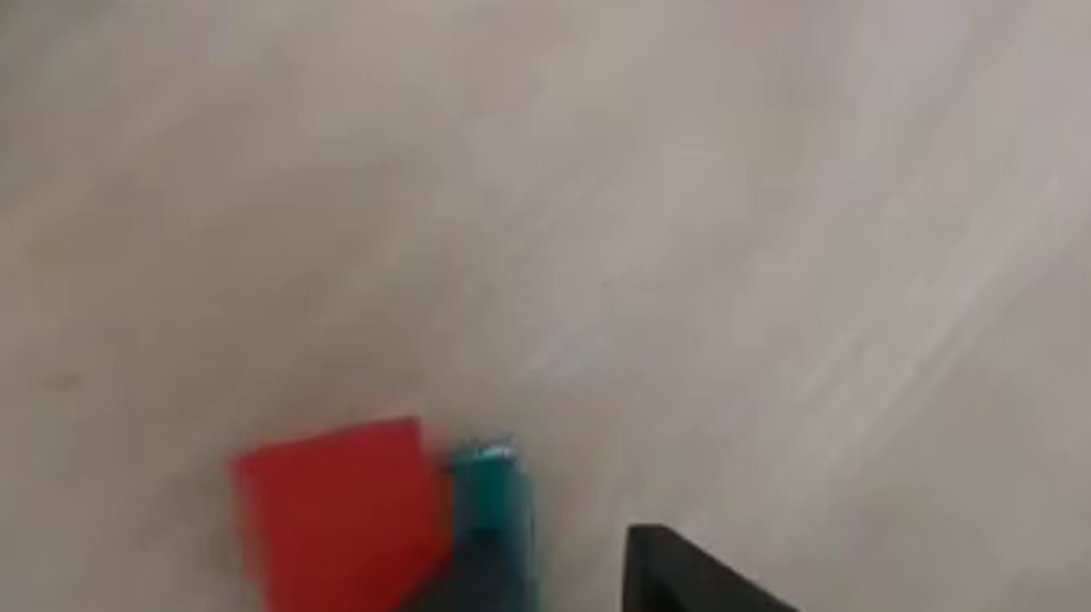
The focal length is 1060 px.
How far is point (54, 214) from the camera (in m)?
0.099
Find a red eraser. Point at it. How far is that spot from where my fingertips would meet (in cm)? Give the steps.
Where the fingertips would meet: at (558, 568), depth ≈ 10.9 cm
Red eraser: at (345, 499), depth ≈ 10.2 cm
Forward = object depth - fingertip depth = 10.2 - 10.9 = -0.7 cm
Right of the fingertips ≈ -2.1 cm
Down from the fingertips ≈ -0.8 cm
Distance = √(forward² + right² + down²) = √((-0.7)² + (-2.1)² + (-0.8)²) = 2.4 cm
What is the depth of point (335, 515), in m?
0.102
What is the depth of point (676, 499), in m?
0.117
